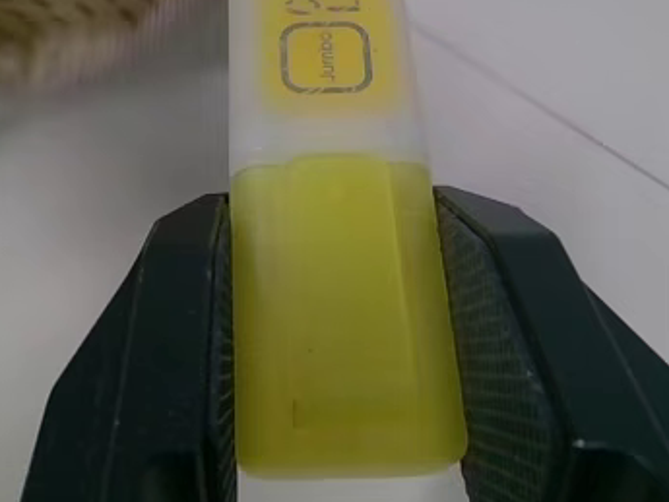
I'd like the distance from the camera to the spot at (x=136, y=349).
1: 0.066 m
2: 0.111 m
1

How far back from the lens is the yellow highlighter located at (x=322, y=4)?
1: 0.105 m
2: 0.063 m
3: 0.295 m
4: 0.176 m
1

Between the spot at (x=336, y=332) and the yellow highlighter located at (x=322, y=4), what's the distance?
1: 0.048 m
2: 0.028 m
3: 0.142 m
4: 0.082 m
1

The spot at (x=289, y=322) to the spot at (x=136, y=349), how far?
0.023 m.

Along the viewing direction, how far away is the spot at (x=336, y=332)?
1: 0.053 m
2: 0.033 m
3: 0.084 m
3

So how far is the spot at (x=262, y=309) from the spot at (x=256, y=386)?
0.008 m.

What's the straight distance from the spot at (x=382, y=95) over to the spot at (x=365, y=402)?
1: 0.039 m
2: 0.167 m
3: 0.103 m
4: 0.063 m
1

